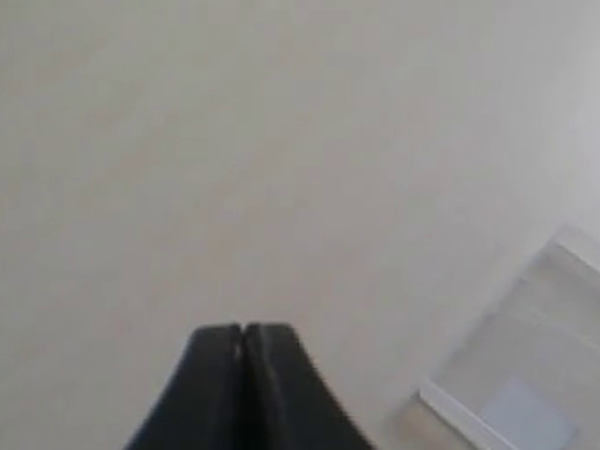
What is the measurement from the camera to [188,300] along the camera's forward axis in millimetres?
385

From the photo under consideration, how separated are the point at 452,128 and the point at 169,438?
38.9cm

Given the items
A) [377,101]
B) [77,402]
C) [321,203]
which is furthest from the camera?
[377,101]

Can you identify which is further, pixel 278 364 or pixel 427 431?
pixel 427 431

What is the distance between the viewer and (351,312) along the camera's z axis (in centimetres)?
38.9

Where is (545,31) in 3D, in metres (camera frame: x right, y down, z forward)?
(0.139, -0.111, 0.509)

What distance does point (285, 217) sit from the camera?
41.6 centimetres

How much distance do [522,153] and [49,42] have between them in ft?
0.846

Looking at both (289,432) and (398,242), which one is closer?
(289,432)

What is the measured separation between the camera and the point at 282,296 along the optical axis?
1.282ft

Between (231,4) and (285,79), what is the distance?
6.7 cm

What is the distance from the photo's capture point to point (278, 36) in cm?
48.9

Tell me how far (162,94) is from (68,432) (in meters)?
0.186

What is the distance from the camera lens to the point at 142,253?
1.301 ft

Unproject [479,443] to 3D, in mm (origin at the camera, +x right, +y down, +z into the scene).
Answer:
(69, 84, 359)

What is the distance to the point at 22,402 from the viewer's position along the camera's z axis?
1.154 ft

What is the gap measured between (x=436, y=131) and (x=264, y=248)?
11.6 cm

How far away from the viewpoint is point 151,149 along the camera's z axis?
1.419 ft

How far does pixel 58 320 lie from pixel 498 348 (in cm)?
18.7

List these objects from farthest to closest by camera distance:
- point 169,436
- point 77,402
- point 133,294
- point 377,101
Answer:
1. point 377,101
2. point 133,294
3. point 77,402
4. point 169,436

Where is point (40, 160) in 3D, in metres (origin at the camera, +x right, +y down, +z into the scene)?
(-0.127, -0.031, 0.423)

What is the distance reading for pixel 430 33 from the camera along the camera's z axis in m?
0.501

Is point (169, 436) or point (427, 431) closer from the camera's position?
point (169, 436)
